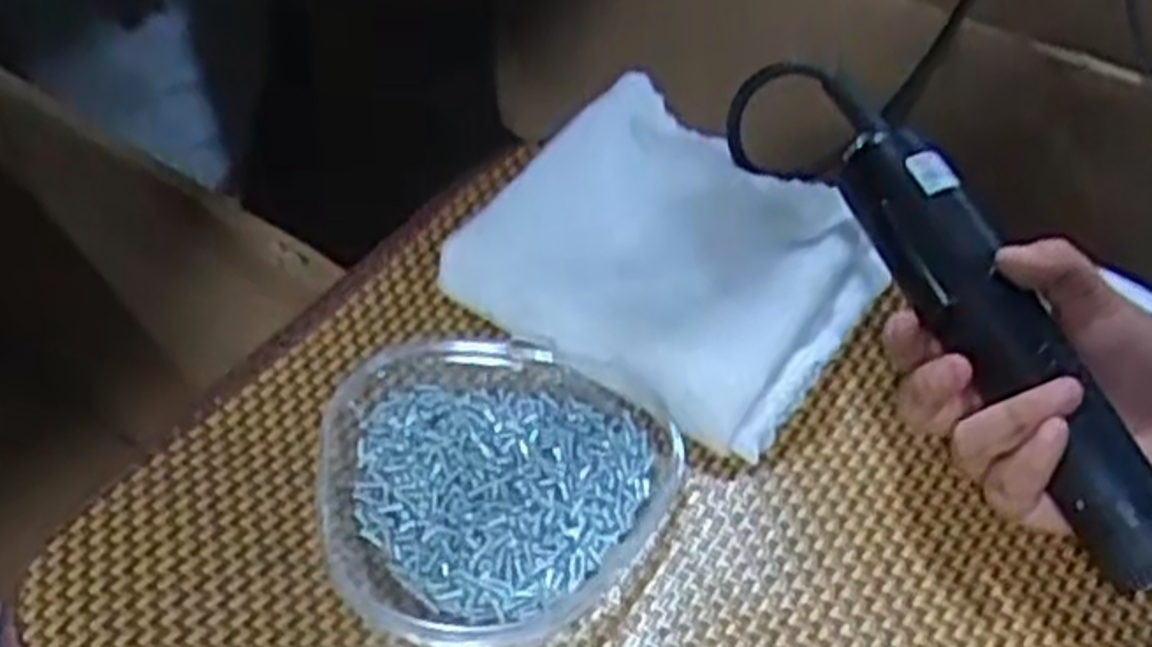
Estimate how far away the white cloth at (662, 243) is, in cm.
50.9
